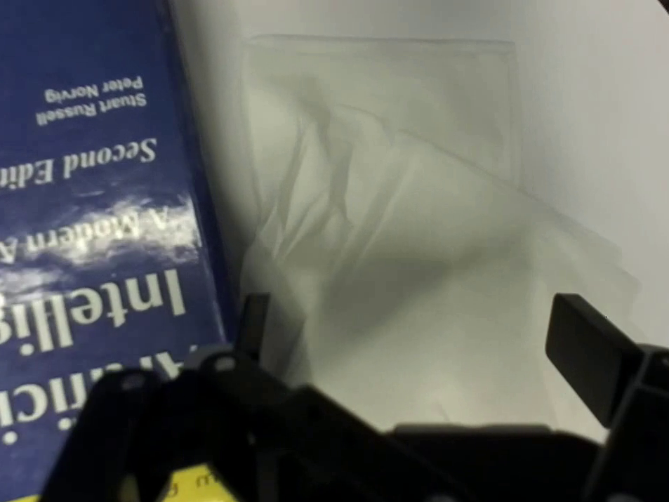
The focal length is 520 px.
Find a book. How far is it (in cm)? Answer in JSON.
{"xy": [13, 140], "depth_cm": 16.7}
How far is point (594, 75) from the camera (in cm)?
24.2
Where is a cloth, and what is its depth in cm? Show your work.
Location: (433, 231)
Endpoints: (253, 230), (605, 239)
Size in the image = √((605 − 253)² + (239 − 230)²) = 352 px
True size ≈ 16.4 cm
Distance from the camera = focal length × true size / size in the image = 520 × 16.4 / 352 = 24.2 cm
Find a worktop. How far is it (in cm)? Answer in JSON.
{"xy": [594, 119], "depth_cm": 24.2}
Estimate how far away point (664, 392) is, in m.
0.10
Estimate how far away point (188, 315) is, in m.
0.17
